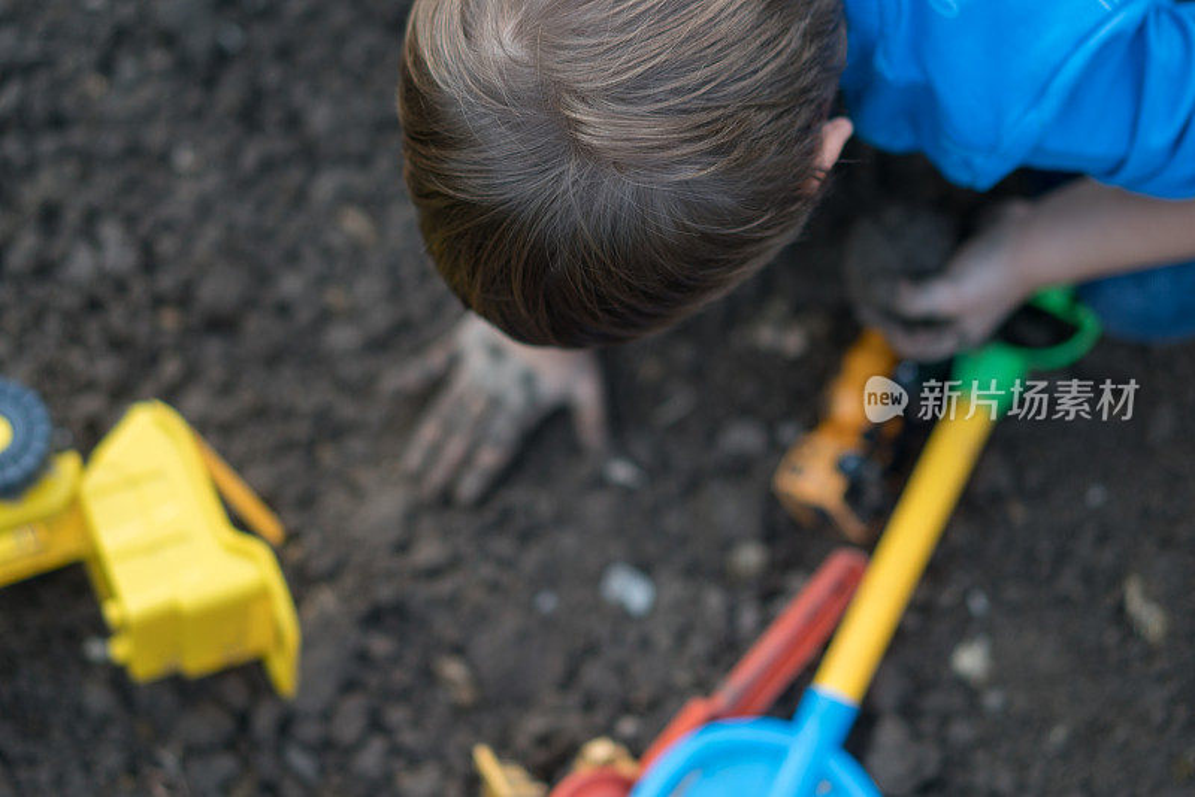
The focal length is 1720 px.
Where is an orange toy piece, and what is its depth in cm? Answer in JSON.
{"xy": [843, 449], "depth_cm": 88.7}
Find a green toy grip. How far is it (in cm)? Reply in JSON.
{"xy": [1031, 344], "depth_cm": 90.0}
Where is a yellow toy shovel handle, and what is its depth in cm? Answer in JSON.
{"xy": [904, 551], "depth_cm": 84.1}
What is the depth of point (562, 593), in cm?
89.6
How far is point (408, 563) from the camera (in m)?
0.886
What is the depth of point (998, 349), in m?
0.896
